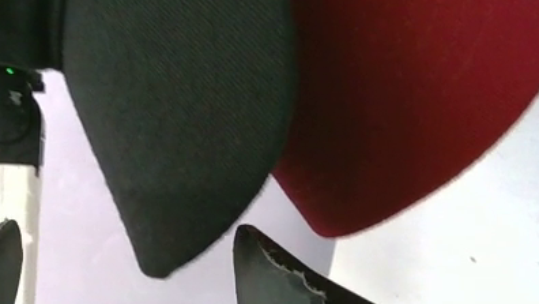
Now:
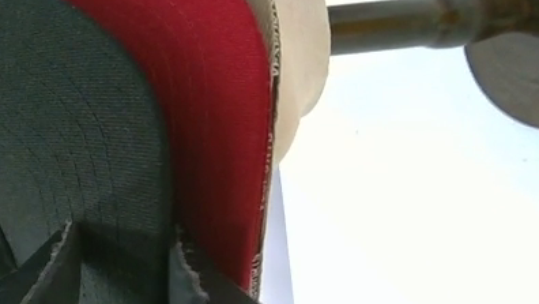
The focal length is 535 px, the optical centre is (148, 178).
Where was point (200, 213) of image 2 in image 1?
moved
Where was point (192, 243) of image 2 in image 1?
on the gripper
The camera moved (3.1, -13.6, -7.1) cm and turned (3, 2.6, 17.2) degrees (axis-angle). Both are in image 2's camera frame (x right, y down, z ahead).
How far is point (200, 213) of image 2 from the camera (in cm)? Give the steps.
Same point in image 1: it moved, so can't triangulate
Depth ≈ 14.9 cm
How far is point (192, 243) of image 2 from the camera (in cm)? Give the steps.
Same point in image 1: it moves with the camera, so can't triangulate
Depth ≈ 13.0 cm
